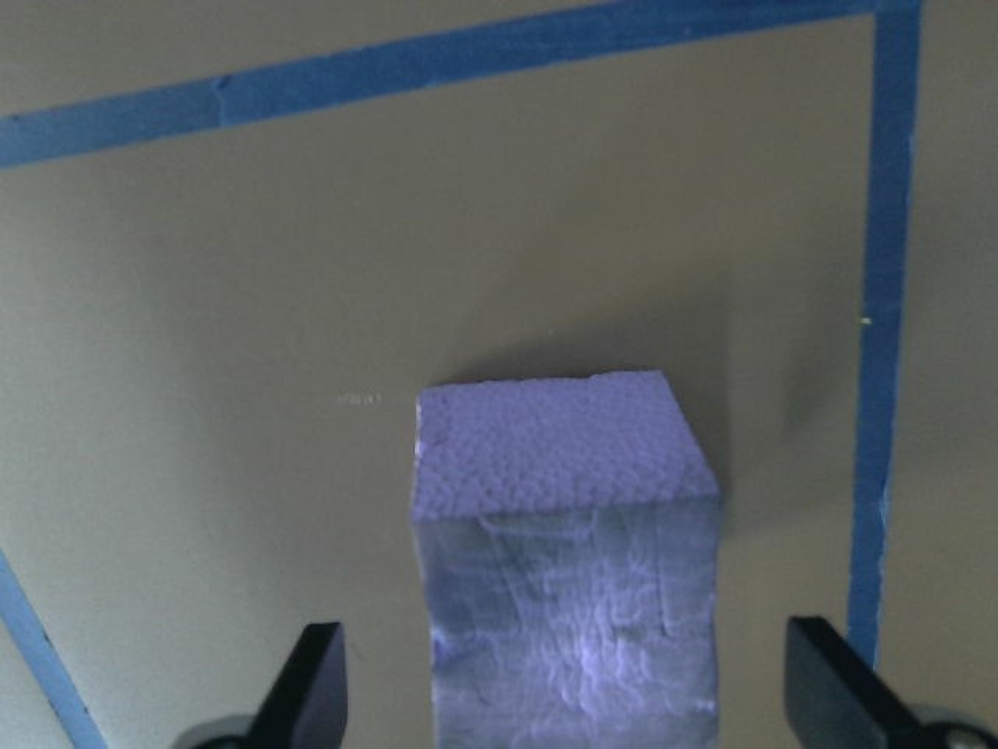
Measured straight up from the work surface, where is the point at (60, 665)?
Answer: 0.0 centimeters
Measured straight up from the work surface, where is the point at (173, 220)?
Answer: 0.0 centimeters
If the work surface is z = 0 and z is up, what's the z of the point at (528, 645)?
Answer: 5.6 centimeters
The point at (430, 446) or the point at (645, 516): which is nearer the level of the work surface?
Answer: The point at (430, 446)
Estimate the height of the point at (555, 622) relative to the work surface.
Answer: 5.6 centimeters
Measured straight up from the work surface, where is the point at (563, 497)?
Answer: 5.1 centimeters
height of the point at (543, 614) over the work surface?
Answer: 5.6 centimeters
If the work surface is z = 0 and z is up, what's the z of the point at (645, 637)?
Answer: 5.6 centimeters
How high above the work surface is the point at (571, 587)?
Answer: 5.5 centimeters
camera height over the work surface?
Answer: 16.5 centimeters
